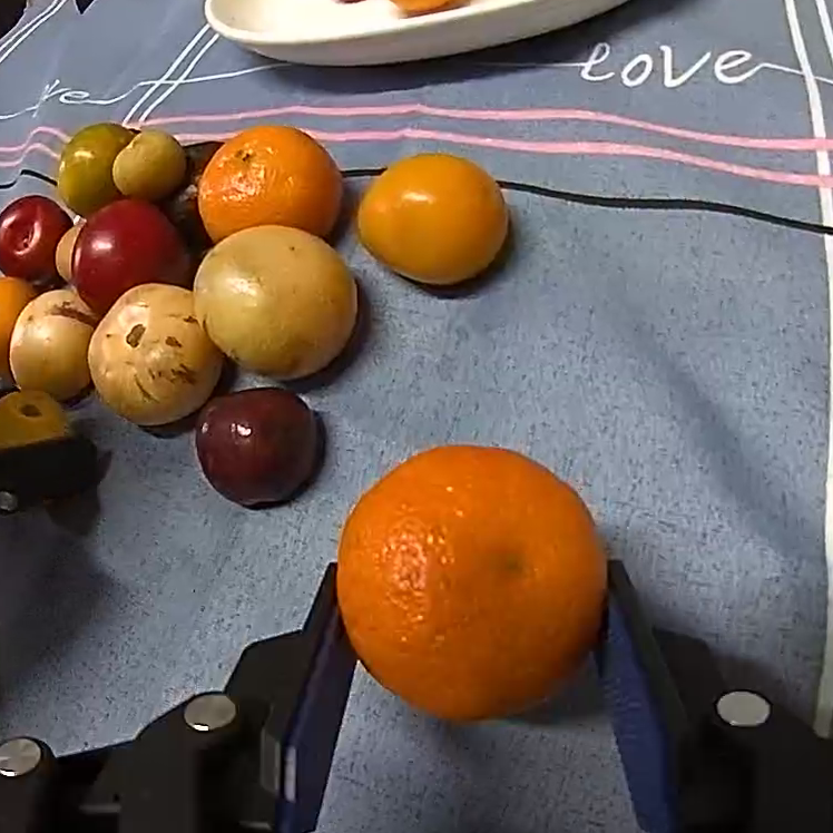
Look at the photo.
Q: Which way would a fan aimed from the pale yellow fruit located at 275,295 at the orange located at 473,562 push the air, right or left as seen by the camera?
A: right
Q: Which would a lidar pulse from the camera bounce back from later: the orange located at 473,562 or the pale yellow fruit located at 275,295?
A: the pale yellow fruit
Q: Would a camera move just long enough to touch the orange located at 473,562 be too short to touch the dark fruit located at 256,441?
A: yes
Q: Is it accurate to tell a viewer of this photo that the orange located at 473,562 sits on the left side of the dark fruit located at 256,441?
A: no
